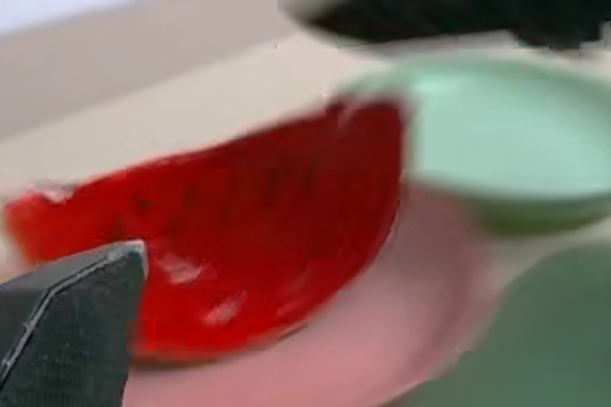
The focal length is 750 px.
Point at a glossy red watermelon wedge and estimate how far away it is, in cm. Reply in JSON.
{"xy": [259, 223], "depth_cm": 30.6}
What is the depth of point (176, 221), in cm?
31.0
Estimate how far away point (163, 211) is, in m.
0.31
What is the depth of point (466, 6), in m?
0.21
